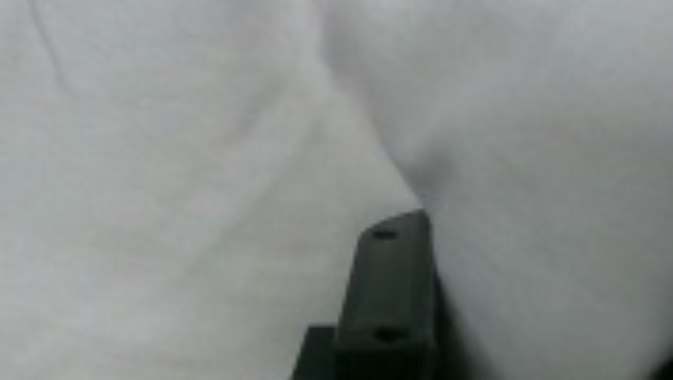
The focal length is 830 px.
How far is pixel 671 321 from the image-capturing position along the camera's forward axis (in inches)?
2.74

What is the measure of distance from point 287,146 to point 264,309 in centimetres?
2.2

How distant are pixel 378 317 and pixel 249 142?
4.6 centimetres

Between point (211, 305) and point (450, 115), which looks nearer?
point (450, 115)

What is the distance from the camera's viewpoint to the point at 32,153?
0.133 m

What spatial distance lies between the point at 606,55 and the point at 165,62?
7.2cm

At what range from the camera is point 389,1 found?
0.094 m

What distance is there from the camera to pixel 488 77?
0.083 meters

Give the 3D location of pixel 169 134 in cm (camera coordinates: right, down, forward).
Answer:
(-2.3, -0.8, 12.3)

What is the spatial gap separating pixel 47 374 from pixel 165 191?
29 mm

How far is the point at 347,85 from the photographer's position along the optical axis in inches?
4.19

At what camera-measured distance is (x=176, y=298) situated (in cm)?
11.6

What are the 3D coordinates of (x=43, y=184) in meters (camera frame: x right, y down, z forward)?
(-0.043, -0.001, 0.130)

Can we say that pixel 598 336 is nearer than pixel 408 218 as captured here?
Yes

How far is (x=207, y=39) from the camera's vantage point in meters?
0.121

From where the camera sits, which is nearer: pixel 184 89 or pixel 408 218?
pixel 408 218

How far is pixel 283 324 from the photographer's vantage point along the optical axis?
0.364 feet
